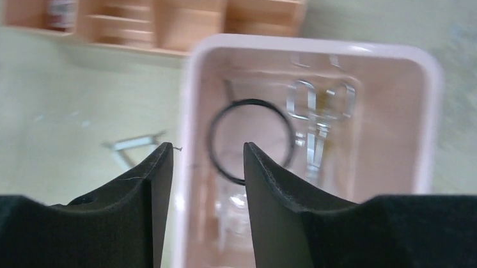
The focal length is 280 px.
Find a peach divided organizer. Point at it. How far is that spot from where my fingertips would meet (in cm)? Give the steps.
Where the fingertips would meet: at (208, 147), depth ≈ 15.0 cm
Peach divided organizer: at (101, 2), depth ≈ 34.9 cm
Forward = object depth − fingertip depth = 34.9 − 15.0 = 19.9 cm
Right of the fingertips ≈ -13.7 cm
Down from the fingertips ≈ -16.2 cm
Straight-line distance = √(forward² + right² + down²) = √(19.9² + (-13.7)² + (-16.2)²) = 29.1 cm
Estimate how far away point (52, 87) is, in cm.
39.6
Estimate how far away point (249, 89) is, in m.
0.377
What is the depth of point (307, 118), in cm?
37.5
